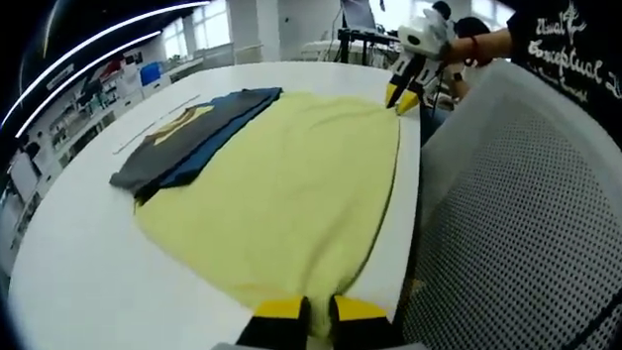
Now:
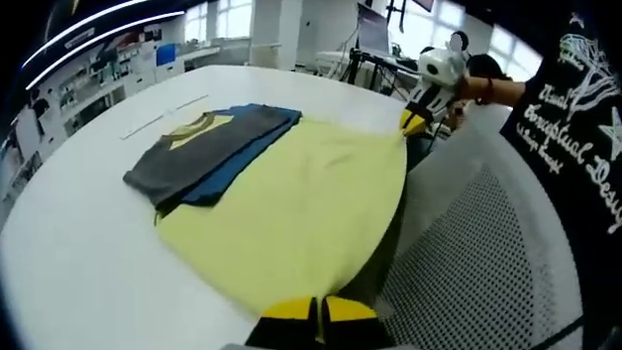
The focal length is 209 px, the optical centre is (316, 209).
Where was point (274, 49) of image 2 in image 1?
[258, 49]
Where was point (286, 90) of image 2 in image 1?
[279, 77]
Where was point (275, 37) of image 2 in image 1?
[256, 37]
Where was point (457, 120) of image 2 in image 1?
[456, 87]
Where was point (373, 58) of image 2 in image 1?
[364, 34]
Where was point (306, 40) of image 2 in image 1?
[288, 36]
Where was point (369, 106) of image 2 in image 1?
[370, 80]
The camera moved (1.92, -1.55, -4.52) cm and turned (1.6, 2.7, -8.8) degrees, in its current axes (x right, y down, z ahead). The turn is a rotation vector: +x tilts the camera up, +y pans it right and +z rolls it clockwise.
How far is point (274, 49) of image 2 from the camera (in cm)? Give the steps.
Same point in image 1: (258, 49)
Lens distortion: too large to triangulate
Estimated depth ≈ 283.5 cm
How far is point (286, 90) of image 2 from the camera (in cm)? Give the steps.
Same point in image 1: (279, 77)
Lens distortion: too large to triangulate
Estimated depth ≈ 55.5 cm
